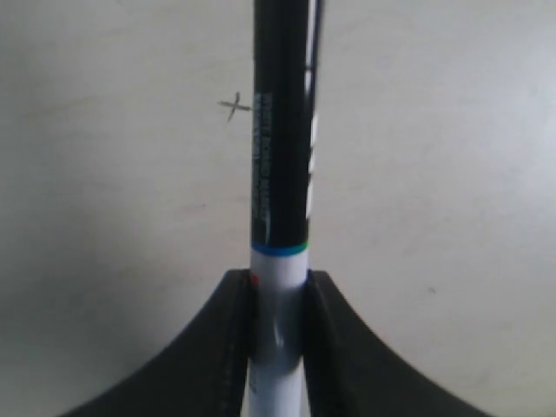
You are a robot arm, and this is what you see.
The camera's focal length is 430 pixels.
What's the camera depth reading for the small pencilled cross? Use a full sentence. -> The camera is separated from the small pencilled cross by 13.8 centimeters.
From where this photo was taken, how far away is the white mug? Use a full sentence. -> The camera can't see the white mug from here.
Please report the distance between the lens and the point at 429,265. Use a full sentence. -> In camera coordinates, the point at 429,265 has a depth of 17.0 centimeters.
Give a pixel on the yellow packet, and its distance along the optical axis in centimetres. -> I don't see the yellow packet anywhere in the frame.
